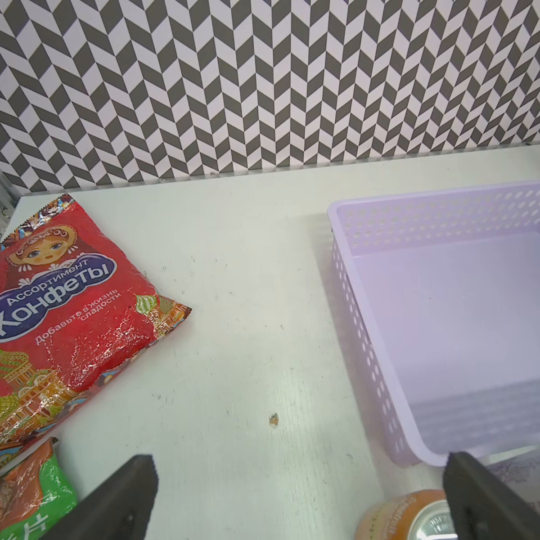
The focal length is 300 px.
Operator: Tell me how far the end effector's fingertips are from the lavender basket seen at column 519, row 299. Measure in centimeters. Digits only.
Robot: 40.2
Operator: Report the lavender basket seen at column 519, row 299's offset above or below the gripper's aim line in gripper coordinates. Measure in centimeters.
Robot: 8.9 down
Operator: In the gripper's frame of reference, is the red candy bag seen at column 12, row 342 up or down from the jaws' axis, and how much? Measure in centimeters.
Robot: 8.6 down
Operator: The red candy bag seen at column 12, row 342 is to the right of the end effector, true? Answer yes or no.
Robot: no
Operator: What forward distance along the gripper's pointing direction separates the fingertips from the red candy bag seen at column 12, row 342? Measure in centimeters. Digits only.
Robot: 17.7
